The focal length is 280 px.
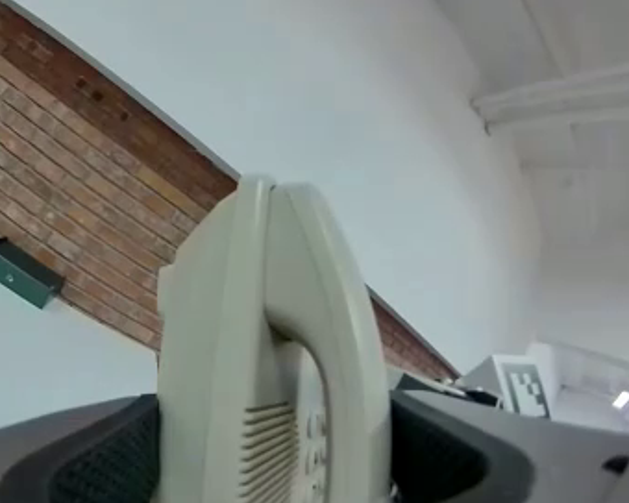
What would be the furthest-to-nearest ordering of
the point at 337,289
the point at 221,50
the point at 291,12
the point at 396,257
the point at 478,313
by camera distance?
the point at 478,313
the point at 396,257
the point at 291,12
the point at 221,50
the point at 337,289

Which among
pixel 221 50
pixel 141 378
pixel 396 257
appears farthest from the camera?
pixel 396 257

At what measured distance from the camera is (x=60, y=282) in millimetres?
656

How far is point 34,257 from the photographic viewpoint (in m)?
0.64

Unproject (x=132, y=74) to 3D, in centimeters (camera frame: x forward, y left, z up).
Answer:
(64.0, 51.6, 53.1)

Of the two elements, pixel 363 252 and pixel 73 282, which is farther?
pixel 363 252

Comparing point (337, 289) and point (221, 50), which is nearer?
point (337, 289)

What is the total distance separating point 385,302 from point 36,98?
159.6 centimetres

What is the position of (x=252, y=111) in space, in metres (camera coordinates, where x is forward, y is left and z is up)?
(0.855, 0.195, 0.464)

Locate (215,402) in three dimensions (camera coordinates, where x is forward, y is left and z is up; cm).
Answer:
(6.1, 2.4, -3.8)

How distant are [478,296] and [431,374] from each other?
0.63 m

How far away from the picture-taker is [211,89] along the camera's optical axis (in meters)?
0.77

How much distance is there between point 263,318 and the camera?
0.07 meters

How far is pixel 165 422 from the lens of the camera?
6.6cm

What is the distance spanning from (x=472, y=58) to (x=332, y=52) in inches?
47.59

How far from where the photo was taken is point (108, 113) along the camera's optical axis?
0.73 meters

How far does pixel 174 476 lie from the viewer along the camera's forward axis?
0.06 m

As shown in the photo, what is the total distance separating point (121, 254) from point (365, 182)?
0.96 meters

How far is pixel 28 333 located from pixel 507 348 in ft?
10.45

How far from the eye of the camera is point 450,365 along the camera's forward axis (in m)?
1.74

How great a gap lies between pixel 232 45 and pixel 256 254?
3.358 feet

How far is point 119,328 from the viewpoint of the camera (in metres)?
0.81

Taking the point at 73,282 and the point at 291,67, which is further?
the point at 291,67
